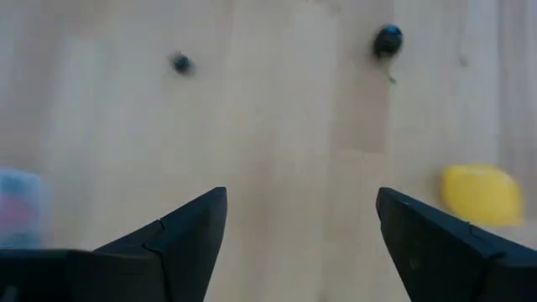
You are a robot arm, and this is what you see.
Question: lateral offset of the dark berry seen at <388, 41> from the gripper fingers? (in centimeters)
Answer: 8 right

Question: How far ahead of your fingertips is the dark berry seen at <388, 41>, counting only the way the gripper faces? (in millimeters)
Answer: 139

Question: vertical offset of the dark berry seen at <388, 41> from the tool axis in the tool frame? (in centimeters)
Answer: 7 up

